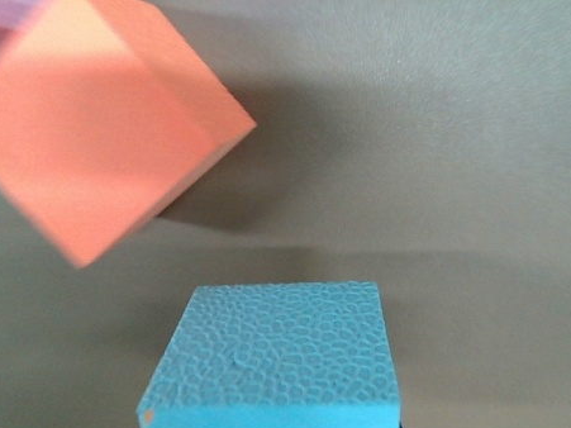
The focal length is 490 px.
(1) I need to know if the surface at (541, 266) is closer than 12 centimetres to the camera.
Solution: No.
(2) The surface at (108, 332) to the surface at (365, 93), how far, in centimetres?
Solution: 16.1 centimetres.
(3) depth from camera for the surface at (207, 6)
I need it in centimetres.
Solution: 19.3 centimetres.
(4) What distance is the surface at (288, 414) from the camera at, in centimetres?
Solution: 10.7 centimetres.
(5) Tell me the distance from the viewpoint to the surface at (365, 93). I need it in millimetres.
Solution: 192 millimetres.
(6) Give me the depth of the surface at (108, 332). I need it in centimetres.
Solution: 23.5 centimetres.
